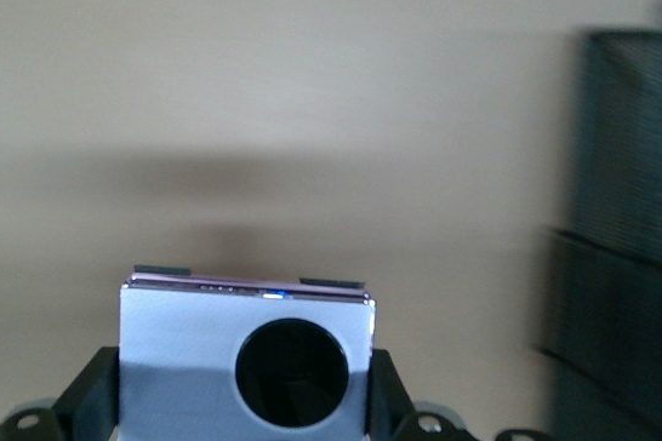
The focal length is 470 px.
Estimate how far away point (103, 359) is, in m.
0.142
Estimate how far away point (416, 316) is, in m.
0.332
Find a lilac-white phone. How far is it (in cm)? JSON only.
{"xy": [246, 385], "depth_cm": 13.5}
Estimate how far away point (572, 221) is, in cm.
32.5
